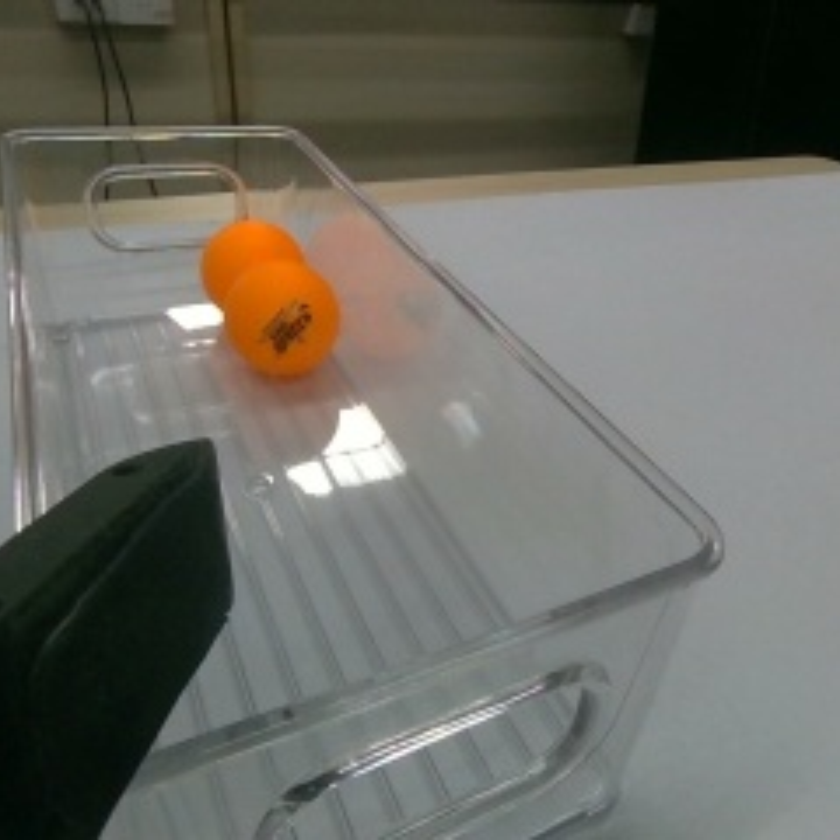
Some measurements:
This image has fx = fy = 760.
Query: To push the orange ball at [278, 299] off the nearer of the photo's left and right edges, which side of it do I poke, left or right?
Result: right
Query: If the camera had to face away from the orange ball, which way would it rotate, left or right?
Result: right
